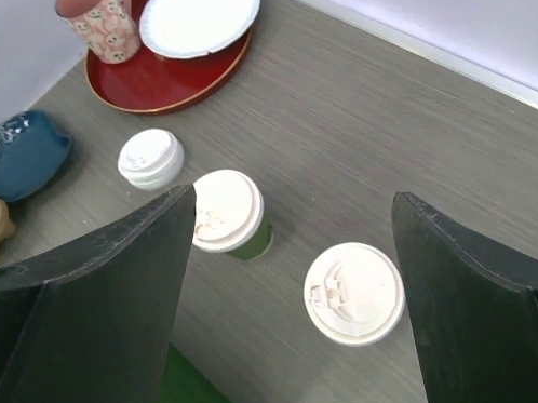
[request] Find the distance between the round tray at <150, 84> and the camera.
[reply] about 69.6 cm
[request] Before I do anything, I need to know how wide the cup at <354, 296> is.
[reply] about 9.0 cm
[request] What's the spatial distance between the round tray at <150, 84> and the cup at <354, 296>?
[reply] about 49.7 cm
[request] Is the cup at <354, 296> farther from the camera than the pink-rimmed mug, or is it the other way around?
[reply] the pink-rimmed mug
